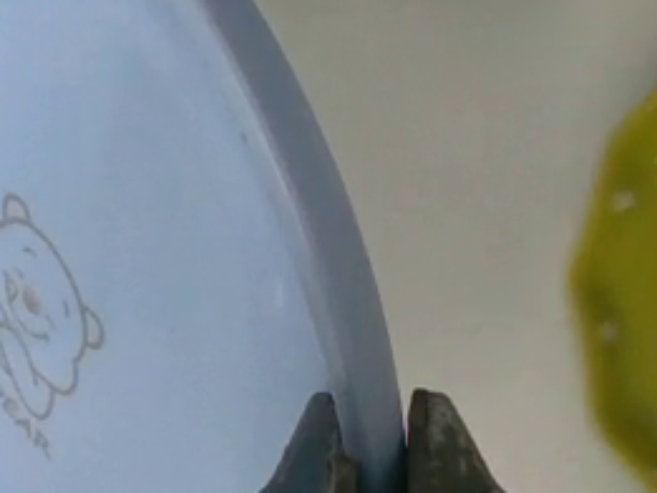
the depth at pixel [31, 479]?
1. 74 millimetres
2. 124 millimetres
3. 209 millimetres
3.
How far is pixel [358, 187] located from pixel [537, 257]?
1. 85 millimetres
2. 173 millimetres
1.
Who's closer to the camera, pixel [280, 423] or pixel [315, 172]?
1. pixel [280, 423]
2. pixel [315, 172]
2.
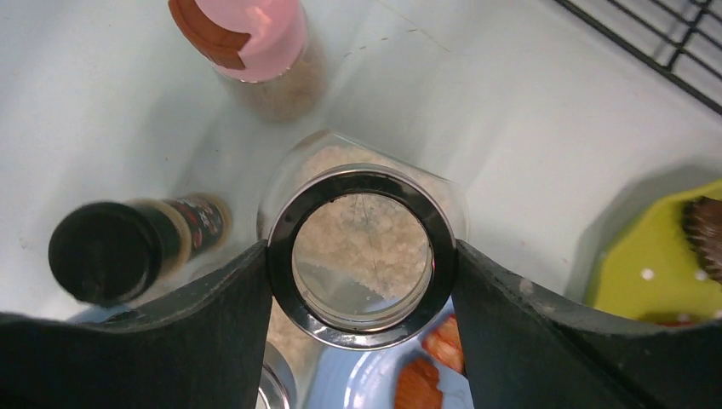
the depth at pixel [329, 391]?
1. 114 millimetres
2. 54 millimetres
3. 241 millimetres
3.
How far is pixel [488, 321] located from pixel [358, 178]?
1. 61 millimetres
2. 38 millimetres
1.
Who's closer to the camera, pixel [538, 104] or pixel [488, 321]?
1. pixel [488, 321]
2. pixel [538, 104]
1.
